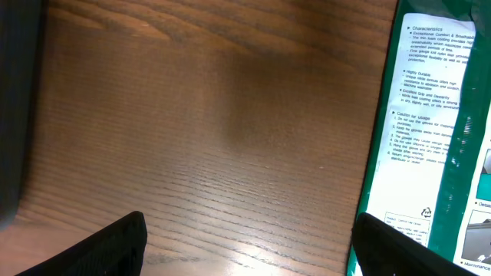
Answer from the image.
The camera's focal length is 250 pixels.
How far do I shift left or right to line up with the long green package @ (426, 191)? It's 13.9 cm to the right.
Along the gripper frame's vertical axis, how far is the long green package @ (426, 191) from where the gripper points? Go 4.8 cm down.
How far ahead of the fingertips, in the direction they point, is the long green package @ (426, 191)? 8.3 cm forward.
